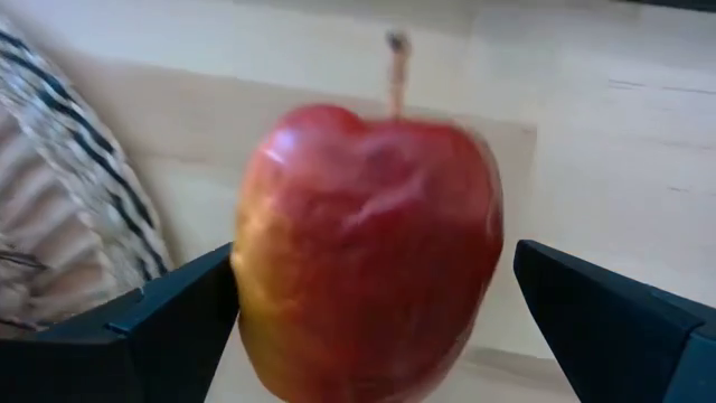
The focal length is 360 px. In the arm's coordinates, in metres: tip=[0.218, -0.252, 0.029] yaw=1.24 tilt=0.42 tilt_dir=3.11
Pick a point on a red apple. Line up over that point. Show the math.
Red apple: at (369, 242)
Going straight down, the gripper lands at: (393, 264)
Offset right in the picture ≈ -0.004 m
Offset up in the picture ≈ 0.008 m
Picture right, in the arm's axes = (cos(yaw), sin(yaw)) = (cos(1.24), sin(1.24)) = (0.325, 0.946)
Picture up, in the arm's axes = (-sin(yaw), cos(yaw)) = (-0.946, 0.325)
Move = offset right · picture right + offset up · picture up = -0.004 · (0.325, 0.946) + 0.008 · (-0.946, 0.325) = (-0.009, -0.001) m
Target = tip + move = (0.218, -0.252) + (-0.009, -0.001) = (0.209, -0.253) m
Distance to move = √((-0.009)² + (-0.001)²) = 0.009 m
Lined up already (within 0.02 m)? 0.009 < 0.02, so yes
